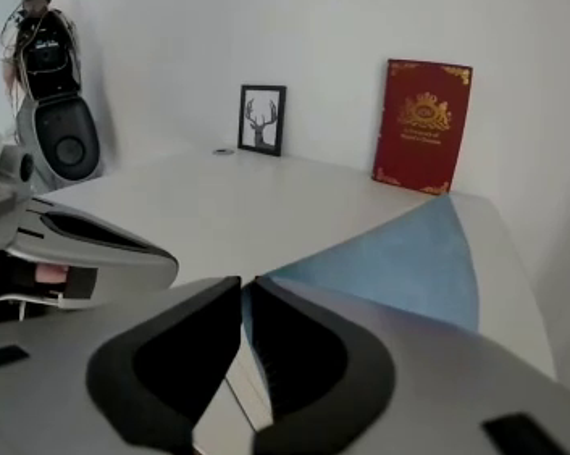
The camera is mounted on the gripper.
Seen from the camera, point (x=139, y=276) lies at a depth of 0.126 m.
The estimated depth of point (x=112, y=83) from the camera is 0.951 m.
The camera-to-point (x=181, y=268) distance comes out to 0.277 m.
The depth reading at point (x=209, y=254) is 0.304 m.
